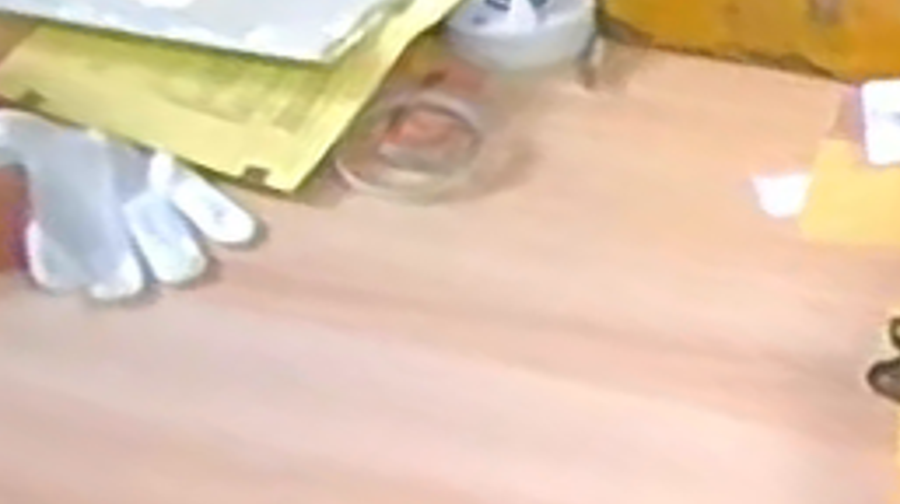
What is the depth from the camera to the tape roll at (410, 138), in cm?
114.9
